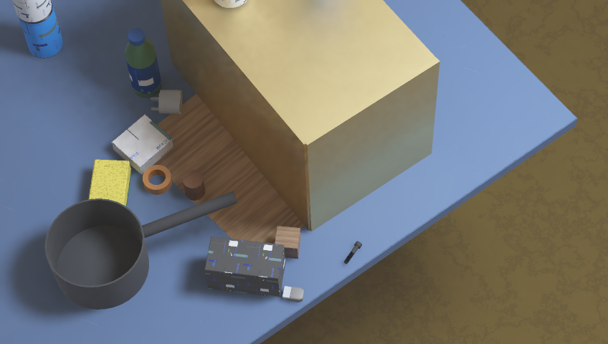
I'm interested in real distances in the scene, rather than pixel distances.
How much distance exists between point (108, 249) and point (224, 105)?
1.075ft

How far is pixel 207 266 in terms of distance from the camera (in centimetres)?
261.5

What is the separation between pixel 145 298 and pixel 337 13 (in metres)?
0.595

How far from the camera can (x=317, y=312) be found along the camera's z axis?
359.4 centimetres

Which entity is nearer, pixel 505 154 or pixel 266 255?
pixel 266 255

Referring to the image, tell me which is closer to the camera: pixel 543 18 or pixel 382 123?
pixel 382 123

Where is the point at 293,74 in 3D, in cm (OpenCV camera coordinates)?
(-1.7, -16.0, 253.2)

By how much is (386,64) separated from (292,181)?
271 millimetres

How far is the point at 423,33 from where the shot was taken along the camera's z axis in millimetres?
2931

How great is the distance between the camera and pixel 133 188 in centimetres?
278.1

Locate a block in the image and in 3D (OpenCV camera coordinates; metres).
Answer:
(289, 240), at (-0.026, 0.119, 2.675)

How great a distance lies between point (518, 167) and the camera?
12.370ft

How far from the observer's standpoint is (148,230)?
263.1cm

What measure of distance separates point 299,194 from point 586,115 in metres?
1.397

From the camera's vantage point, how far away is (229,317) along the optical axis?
265.1 centimetres

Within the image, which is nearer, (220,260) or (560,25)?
(220,260)

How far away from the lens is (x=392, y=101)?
2.539m

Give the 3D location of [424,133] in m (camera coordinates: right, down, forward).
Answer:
(0.213, -0.068, 2.716)

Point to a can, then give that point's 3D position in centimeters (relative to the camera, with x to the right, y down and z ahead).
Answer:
(43, 36), at (-48.4, -25.3, 286.0)
